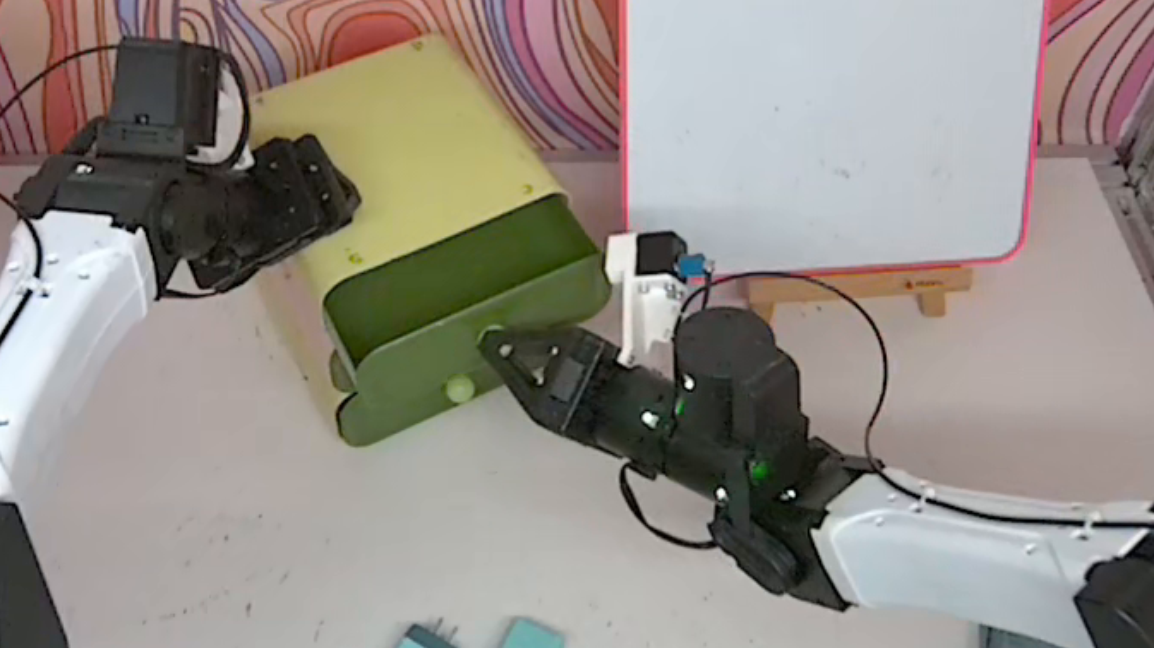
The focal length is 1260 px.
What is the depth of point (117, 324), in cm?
61.1
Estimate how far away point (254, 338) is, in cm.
108.9
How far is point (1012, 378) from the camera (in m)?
1.064
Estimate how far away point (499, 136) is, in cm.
94.5
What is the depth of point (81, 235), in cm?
60.9
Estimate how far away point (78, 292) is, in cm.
58.1
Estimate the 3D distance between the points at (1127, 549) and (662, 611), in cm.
45.6
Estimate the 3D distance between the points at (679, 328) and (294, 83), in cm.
40.2
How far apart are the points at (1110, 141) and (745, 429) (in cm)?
77.5
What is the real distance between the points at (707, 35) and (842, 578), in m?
0.486
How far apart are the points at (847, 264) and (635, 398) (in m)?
0.366
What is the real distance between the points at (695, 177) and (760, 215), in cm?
6.8
